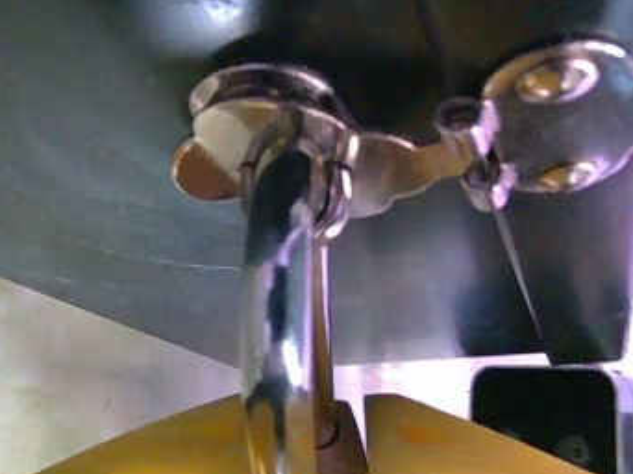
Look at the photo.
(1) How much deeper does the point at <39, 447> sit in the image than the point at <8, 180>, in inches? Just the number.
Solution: 1.9
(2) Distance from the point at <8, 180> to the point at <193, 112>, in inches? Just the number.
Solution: 1.3
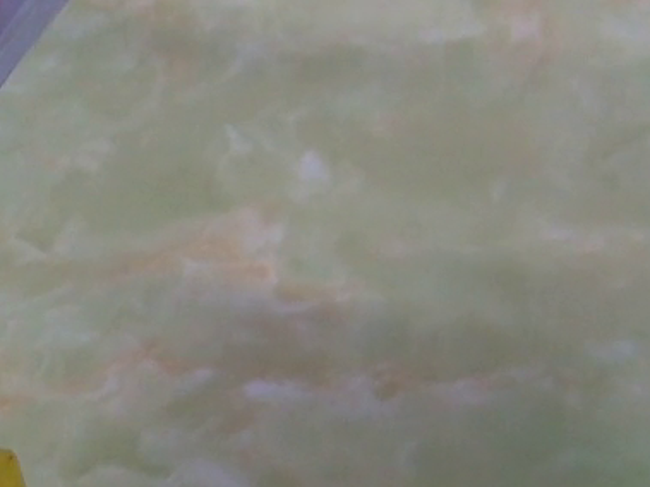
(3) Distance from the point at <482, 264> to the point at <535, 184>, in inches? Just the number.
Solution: 1.2
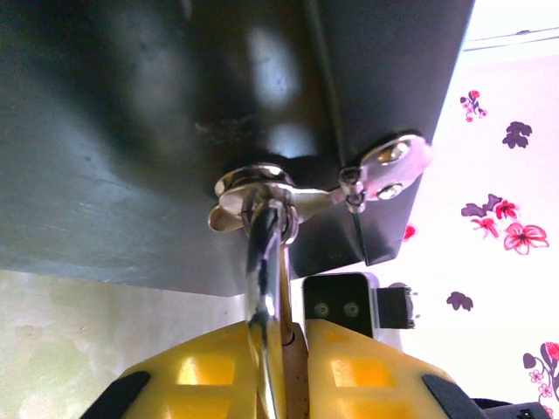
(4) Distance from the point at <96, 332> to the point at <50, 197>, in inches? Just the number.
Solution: 3.9
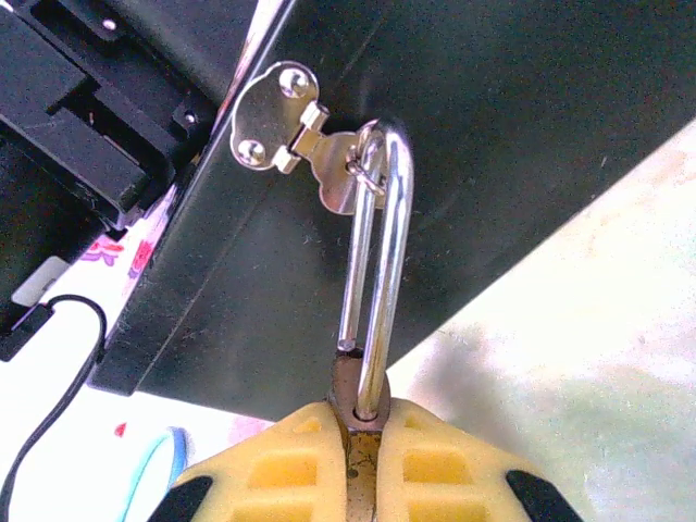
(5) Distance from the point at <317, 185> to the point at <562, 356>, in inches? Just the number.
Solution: 2.7
